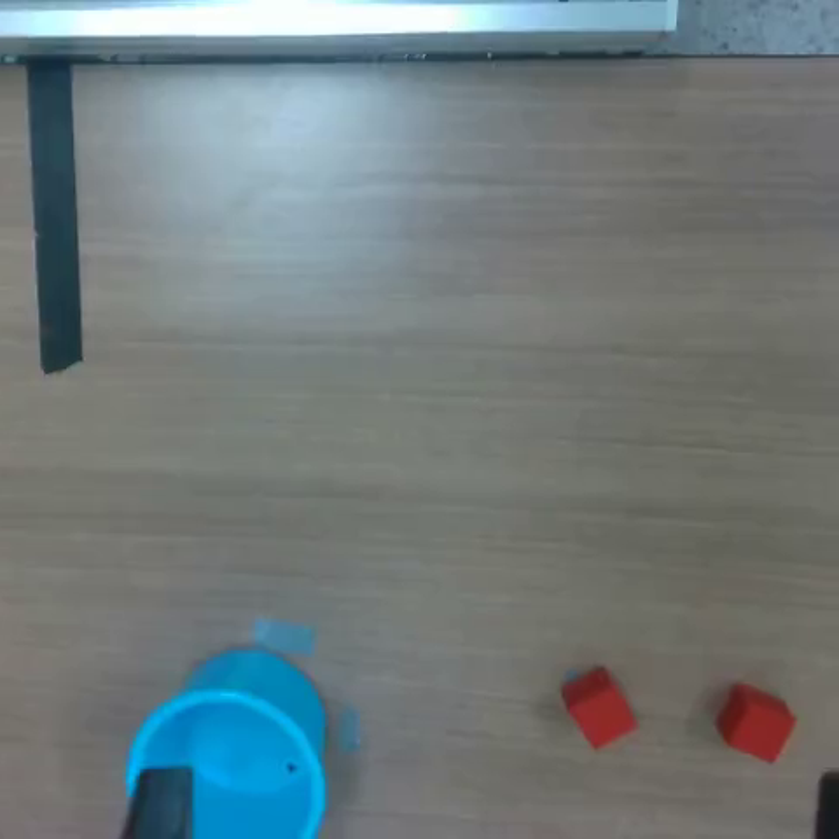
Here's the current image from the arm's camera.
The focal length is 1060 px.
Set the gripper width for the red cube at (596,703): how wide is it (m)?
About 0.027 m, judging by the image.
